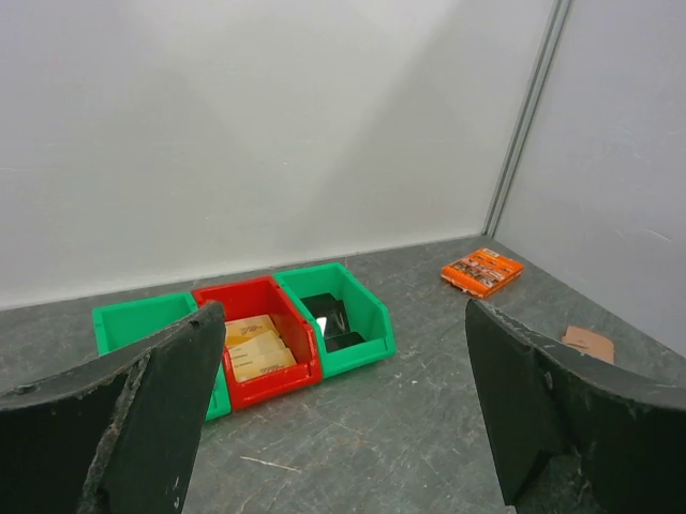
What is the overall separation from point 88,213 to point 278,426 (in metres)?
0.440

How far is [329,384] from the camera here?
0.573m

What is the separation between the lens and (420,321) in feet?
2.377

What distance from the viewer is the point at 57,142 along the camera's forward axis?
0.580 meters

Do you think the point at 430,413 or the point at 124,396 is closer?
the point at 124,396

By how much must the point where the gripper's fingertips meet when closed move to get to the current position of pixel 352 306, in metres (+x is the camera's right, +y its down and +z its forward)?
(0.006, 0.057, 0.520)

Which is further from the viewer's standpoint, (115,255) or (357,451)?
(115,255)

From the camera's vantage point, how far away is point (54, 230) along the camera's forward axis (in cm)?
63.0

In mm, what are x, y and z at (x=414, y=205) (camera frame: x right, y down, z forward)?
(148, -122, 962)

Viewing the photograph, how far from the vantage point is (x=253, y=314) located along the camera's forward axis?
0.645 m

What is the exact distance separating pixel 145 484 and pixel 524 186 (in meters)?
1.069

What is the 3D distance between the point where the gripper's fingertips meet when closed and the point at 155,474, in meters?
0.075

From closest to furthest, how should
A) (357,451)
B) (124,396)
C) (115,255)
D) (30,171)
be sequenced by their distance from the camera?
(124,396) < (357,451) < (30,171) < (115,255)

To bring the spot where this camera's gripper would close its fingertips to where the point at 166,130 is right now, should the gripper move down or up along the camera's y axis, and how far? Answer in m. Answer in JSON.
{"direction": "up", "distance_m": 0.217}

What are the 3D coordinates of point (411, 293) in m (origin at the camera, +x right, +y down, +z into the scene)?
(0.116, 0.067, 0.796)

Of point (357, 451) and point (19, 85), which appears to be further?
point (19, 85)

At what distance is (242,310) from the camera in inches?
24.92

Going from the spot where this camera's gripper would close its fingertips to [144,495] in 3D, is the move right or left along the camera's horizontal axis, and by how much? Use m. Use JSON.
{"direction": "left", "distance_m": 0.043}

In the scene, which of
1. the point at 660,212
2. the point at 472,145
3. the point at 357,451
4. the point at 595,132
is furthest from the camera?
the point at 472,145

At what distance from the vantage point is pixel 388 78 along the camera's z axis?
78.1 cm

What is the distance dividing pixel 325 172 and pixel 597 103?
57.5 cm

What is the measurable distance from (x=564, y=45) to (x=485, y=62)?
0.603 feet

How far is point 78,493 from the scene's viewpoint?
0.070 metres

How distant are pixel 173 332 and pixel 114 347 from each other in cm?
49.0

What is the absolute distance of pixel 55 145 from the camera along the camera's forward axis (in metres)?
0.580

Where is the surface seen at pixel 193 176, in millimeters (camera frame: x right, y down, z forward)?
(-258, -136, 693)
